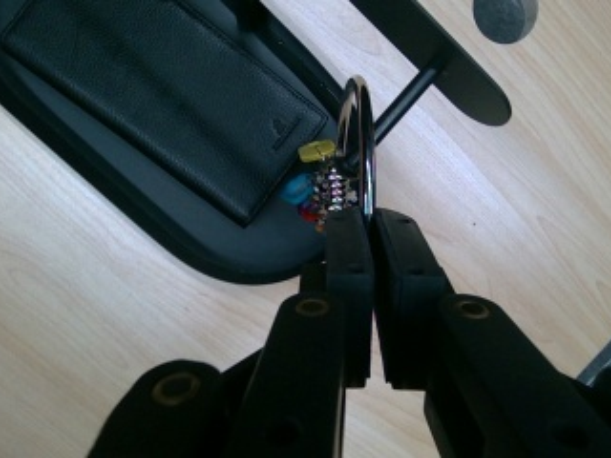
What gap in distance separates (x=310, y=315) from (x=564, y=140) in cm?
31.5

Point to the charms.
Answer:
[316,187]

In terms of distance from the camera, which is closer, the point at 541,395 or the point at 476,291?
the point at 541,395

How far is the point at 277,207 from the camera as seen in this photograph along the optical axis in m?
0.30

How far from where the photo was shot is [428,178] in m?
0.30

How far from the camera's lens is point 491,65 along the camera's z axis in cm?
29.5

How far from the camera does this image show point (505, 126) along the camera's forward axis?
0.30 m

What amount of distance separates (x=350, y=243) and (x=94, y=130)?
25.9 cm

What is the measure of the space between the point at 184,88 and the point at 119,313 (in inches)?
6.50

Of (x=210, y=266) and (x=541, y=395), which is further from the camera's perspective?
(x=210, y=266)

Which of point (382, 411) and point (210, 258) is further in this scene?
point (382, 411)

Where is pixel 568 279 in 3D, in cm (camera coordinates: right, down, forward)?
(21.0, 4.1, 31.6)

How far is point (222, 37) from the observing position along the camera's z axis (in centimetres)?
28.3

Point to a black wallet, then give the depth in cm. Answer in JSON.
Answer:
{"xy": [159, 94], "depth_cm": 28.8}

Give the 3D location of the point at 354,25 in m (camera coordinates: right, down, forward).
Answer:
(0.034, -0.142, 0.287)

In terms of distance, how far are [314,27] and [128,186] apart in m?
0.17

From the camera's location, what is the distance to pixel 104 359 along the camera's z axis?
30.9 cm

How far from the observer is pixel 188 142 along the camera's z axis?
29.1 cm

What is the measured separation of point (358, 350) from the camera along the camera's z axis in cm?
8.0

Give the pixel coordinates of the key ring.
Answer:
(361, 134)
